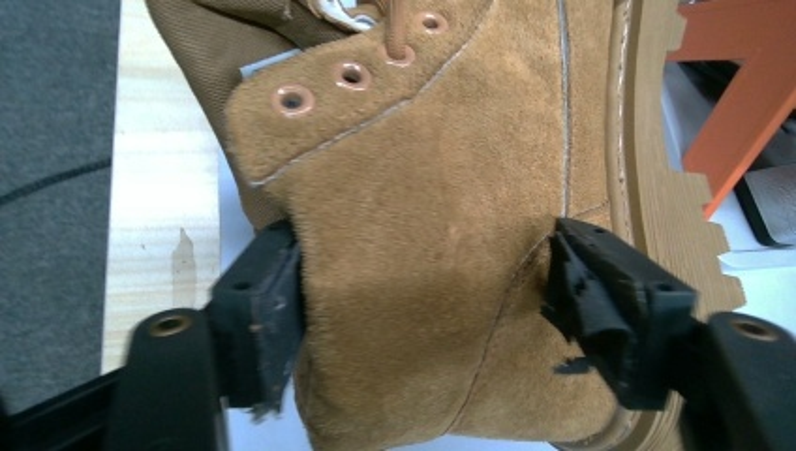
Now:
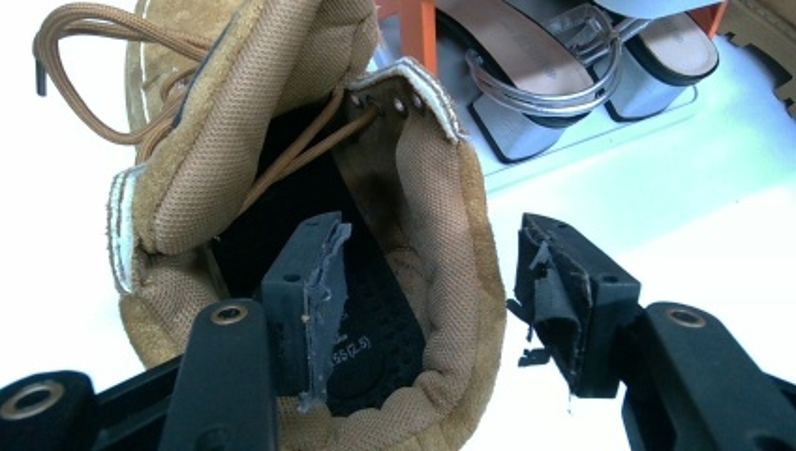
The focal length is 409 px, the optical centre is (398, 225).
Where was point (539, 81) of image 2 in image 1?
out of view
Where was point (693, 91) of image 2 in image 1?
out of view
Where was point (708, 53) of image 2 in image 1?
out of view
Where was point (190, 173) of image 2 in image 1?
moved
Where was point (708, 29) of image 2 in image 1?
out of view
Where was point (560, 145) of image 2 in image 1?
out of view
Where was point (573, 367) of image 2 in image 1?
on the gripper
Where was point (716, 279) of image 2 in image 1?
out of view
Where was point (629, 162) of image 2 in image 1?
out of view
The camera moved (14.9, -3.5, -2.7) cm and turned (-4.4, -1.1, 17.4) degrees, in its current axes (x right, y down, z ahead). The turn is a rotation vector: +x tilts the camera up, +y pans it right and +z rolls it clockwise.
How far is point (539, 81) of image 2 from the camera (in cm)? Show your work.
In image 1: out of view, so can't triangulate
Depth ≈ 22.9 cm
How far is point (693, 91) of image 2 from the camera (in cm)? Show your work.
In image 1: out of view, so can't triangulate
Depth ≈ 31.9 cm
